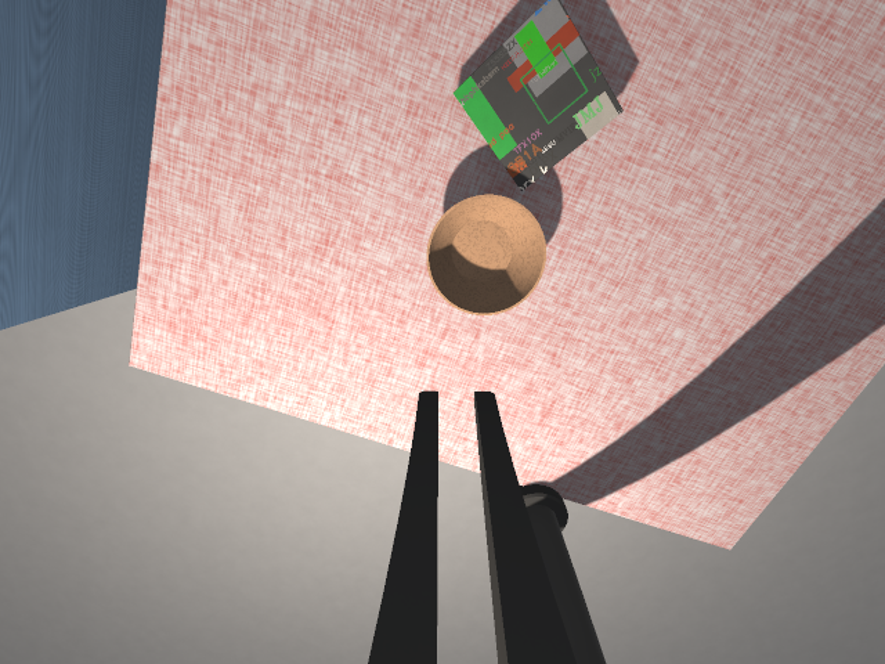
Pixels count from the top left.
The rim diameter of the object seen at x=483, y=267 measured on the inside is 113mm.
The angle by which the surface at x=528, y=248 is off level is 62 deg.
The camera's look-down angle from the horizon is 70 deg.
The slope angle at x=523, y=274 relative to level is 63 deg.
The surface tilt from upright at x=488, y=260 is 90 deg.
